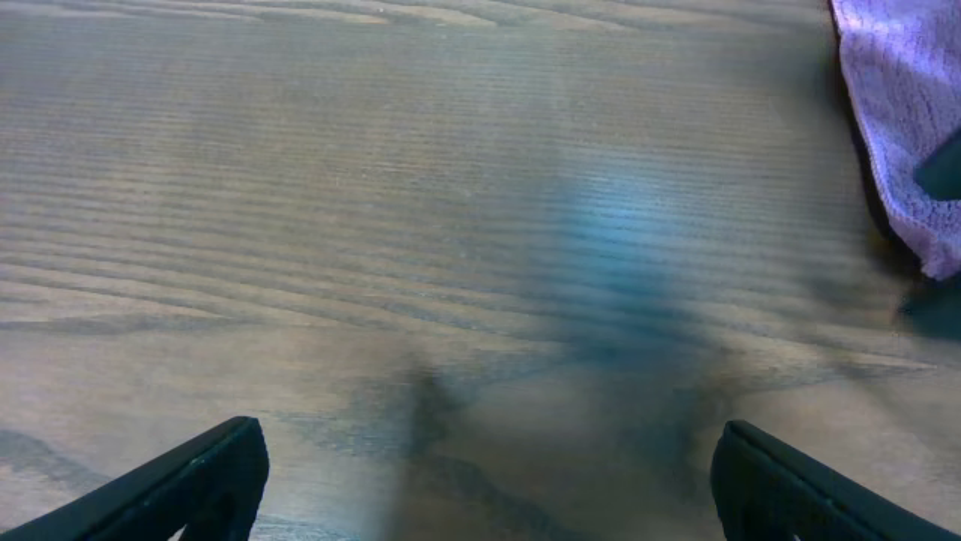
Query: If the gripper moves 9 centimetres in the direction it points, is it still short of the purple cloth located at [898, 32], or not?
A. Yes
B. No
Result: A. Yes
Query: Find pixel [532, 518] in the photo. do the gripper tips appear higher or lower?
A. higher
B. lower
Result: A. higher
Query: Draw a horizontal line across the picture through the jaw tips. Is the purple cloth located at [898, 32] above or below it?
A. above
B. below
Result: A. above
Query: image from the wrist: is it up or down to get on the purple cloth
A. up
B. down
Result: A. up
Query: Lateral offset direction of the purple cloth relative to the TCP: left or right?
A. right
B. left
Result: A. right
